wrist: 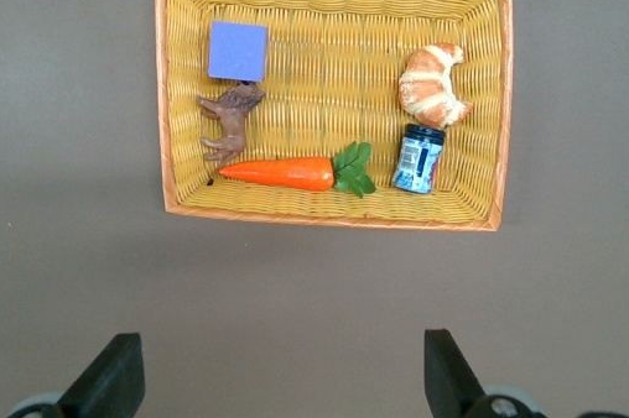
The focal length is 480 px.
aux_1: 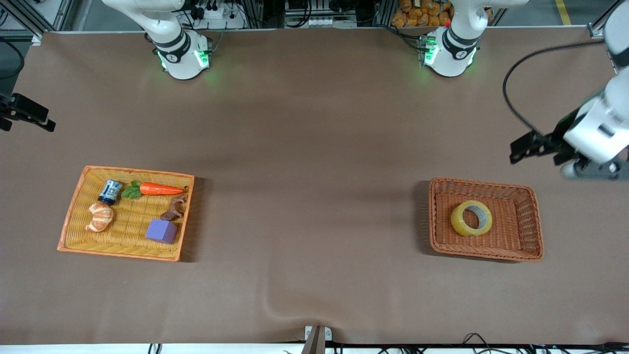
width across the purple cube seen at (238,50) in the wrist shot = 64 mm
